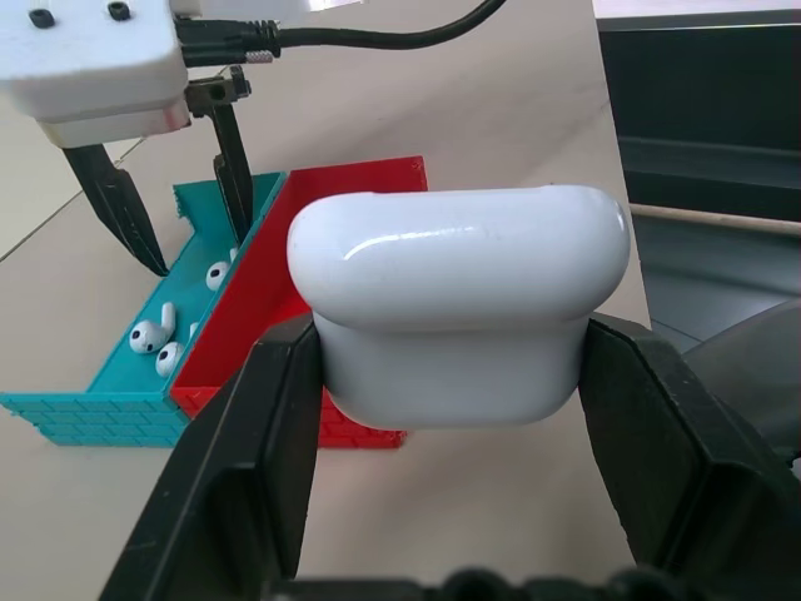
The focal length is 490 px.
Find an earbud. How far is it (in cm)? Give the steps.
Pixel: (148, 337)
Edges: (132, 349), (175, 316)
Size in pixels = sqrt((175 - 132)**2 + (349 - 316)**2) = 54 px
Actual size ~ 2.3 cm
Depth = focal length * actual size / size in pixels = 490 * 2.3 / 54 = 20.9 cm
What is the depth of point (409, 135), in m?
0.32
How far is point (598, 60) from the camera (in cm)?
35.7
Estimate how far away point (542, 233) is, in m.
0.07
